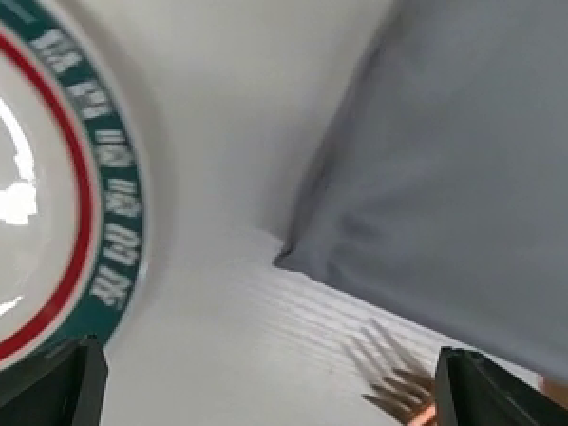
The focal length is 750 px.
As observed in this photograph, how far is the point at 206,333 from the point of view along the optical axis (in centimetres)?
31.1

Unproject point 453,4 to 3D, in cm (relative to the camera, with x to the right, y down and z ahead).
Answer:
(5.9, -7.2, 26.7)

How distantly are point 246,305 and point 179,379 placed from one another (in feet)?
0.149

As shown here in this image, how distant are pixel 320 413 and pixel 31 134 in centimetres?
17.4

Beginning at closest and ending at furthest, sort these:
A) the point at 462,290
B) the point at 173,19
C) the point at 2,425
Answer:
the point at 2,425 → the point at 173,19 → the point at 462,290

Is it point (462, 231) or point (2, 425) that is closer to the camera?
point (2, 425)

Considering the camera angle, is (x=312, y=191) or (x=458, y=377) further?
(x=312, y=191)

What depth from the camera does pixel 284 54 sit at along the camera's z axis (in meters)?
0.272

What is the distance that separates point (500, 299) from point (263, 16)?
15.4cm

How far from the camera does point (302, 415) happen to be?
335 millimetres

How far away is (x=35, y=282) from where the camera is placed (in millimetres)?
289

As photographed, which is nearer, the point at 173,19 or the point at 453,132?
the point at 173,19

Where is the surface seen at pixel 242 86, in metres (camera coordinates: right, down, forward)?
(-0.015, -0.045, 0.275)

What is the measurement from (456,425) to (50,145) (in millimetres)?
189

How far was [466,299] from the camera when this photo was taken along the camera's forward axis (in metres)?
0.314

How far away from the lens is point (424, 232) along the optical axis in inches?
11.71

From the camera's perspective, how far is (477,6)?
269 millimetres

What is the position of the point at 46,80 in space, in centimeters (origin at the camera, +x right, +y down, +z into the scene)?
(-7.8, -4.3, 25.2)

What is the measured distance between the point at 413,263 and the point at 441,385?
0.148 meters

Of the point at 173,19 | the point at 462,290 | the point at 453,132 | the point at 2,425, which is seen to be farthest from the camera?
the point at 462,290

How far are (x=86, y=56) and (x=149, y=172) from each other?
4.3 centimetres

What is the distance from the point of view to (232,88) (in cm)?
27.4

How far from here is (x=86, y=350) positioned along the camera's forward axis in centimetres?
15.0
